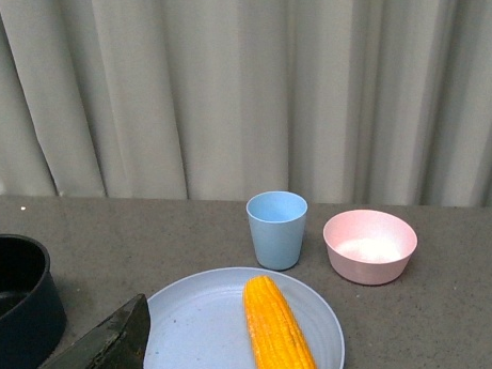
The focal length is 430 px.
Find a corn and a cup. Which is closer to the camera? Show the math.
Corn: at (281, 342), depth ≈ 38.9 cm
Cup: at (278, 228), depth ≈ 51.3 cm
Depths: 38.9 < 51.3
Closer to the camera: corn
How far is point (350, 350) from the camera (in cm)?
44.3
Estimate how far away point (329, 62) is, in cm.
61.2
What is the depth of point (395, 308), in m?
0.495
